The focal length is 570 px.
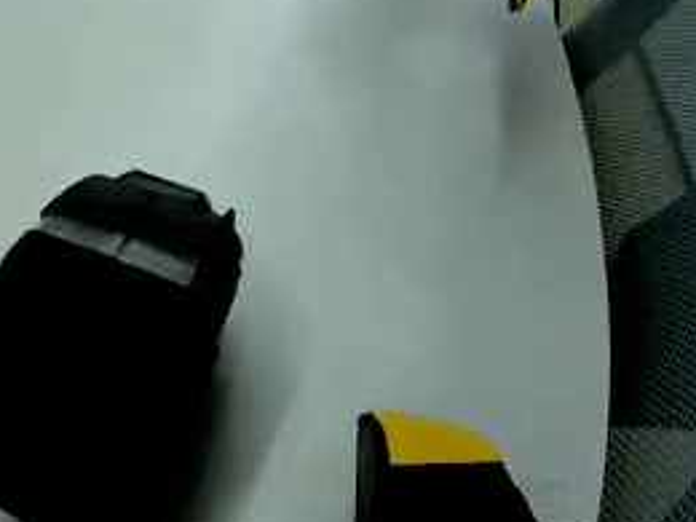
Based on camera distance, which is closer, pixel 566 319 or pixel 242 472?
pixel 242 472

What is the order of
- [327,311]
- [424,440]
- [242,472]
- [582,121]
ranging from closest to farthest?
1. [424,440]
2. [242,472]
3. [327,311]
4. [582,121]

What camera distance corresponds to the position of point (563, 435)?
0.203 m

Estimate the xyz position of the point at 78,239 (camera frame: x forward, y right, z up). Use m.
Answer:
(0.094, -0.048, 0.003)

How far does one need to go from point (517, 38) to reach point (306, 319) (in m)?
0.278

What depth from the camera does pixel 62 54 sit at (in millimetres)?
235

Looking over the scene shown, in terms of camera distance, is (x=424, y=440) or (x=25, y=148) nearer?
(x=424, y=440)

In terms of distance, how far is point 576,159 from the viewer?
0.997ft

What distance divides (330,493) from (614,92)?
0.335 m

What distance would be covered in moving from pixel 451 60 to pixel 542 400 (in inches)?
8.05

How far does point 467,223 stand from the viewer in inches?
9.75

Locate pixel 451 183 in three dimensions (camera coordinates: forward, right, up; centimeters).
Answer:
(25.8, 4.8, 3.4)

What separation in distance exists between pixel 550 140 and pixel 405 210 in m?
0.121

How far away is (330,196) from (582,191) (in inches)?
5.81

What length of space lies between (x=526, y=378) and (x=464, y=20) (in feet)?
0.833

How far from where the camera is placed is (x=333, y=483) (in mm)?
168

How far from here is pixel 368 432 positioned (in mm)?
113

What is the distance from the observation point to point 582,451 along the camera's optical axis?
0.660 feet

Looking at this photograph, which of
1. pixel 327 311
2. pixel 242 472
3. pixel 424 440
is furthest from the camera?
pixel 327 311

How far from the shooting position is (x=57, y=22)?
0.248 metres

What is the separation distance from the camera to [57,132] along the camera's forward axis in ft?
0.681

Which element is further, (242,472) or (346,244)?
(346,244)

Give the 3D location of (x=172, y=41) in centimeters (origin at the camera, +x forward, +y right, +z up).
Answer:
(26.2, -8.6, 11.2)
